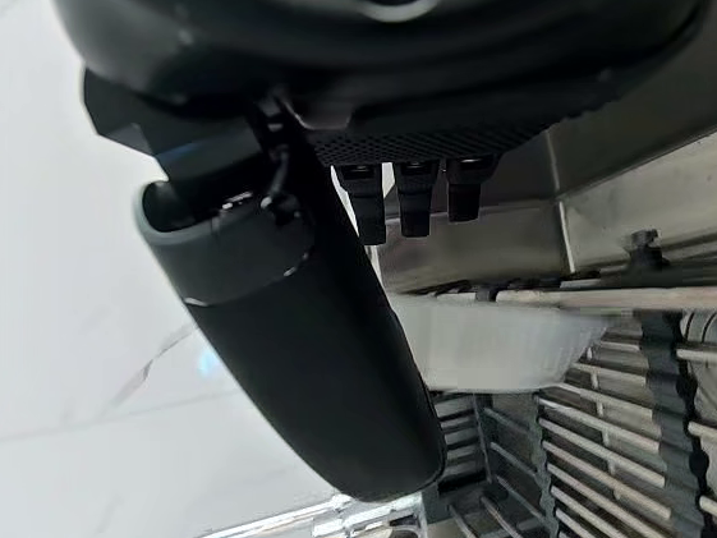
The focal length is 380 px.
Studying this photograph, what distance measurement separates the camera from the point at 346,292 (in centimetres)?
6.4

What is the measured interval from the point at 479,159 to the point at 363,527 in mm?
351

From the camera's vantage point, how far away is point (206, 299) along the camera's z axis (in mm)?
59

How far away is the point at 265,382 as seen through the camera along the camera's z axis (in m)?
0.066

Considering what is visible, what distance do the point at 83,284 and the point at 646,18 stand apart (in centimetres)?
56.0

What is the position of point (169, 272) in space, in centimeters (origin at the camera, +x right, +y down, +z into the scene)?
(-2.8, 0.1, 5.8)

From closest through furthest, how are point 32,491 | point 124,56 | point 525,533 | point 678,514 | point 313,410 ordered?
point 124,56, point 313,410, point 678,514, point 525,533, point 32,491

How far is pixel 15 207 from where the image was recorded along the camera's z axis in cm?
45.9

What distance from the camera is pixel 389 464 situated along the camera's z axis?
0.253ft

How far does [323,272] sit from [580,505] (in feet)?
0.915

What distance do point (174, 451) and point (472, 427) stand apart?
35.1 cm

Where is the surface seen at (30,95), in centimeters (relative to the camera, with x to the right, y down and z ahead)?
(-38.8, -20.5, 47.3)

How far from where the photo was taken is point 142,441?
0.458 meters

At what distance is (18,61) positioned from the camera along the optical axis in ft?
1.552

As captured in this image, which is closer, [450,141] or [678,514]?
[450,141]

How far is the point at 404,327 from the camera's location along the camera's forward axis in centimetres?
15.6

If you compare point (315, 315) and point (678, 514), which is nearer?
point (315, 315)

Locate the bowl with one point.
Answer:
[504, 340]
